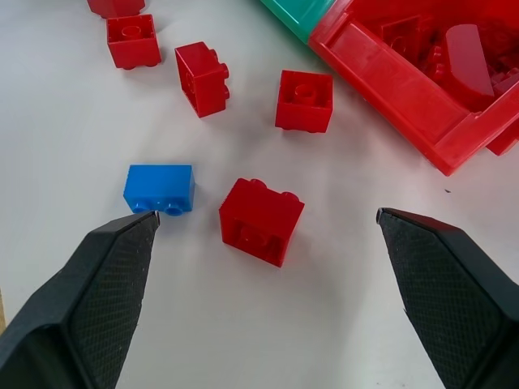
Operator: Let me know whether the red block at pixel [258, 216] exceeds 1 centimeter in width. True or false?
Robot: True
